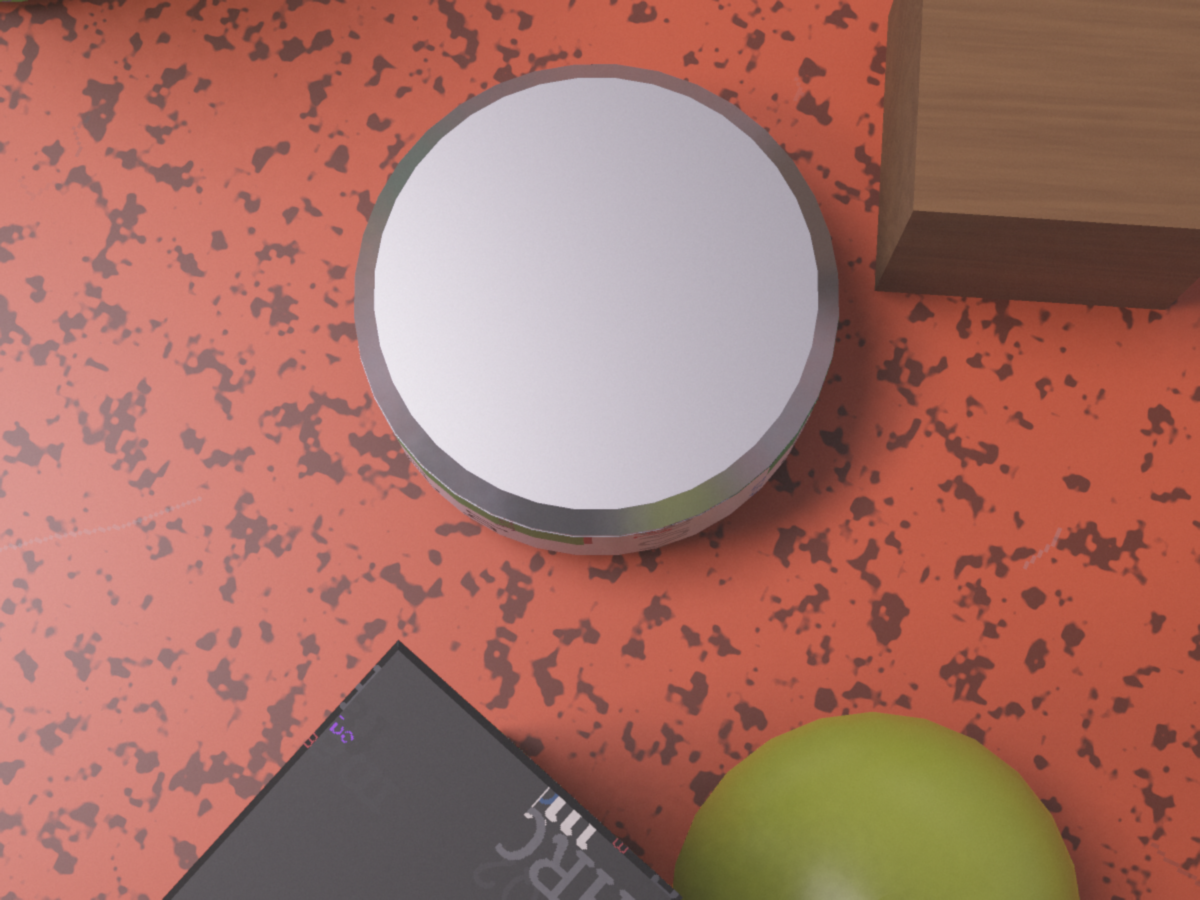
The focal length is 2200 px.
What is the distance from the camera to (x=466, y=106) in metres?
0.390

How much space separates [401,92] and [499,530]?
90mm

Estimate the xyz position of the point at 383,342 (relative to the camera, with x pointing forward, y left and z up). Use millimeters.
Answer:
(380, 37, 19)

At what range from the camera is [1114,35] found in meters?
0.367

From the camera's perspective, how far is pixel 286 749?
0.403m

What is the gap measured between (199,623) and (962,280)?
15.4 centimetres

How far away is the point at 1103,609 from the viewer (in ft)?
1.332

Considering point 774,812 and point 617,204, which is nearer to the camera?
point 774,812

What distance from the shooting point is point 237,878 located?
0.697ft

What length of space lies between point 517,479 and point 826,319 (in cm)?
6.0

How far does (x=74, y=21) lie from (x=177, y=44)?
21 millimetres

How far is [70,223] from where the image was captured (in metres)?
0.420

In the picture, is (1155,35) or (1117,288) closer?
(1155,35)

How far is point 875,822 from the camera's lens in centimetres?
34.1

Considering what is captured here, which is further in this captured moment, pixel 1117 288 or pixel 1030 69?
pixel 1117 288

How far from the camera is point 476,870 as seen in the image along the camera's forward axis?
0.212 metres

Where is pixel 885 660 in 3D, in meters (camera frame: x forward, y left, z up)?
(0.405, -0.052, -0.039)
